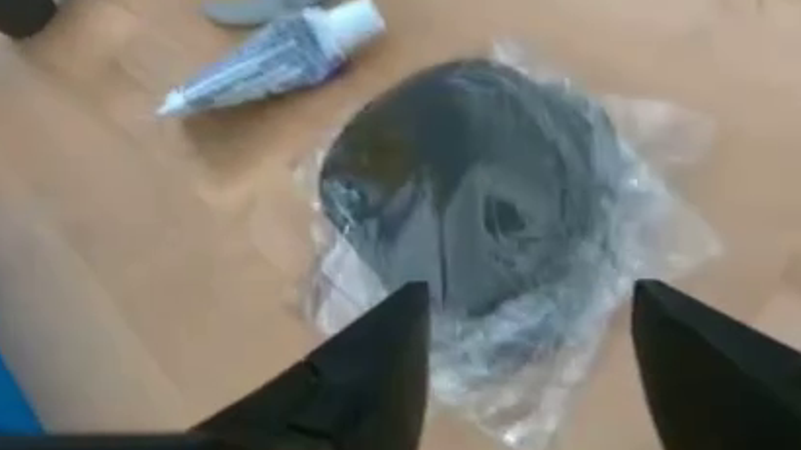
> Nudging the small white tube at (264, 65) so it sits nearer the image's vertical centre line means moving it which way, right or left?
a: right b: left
a
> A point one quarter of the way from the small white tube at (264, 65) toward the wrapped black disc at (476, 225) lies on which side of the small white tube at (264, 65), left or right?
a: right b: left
a
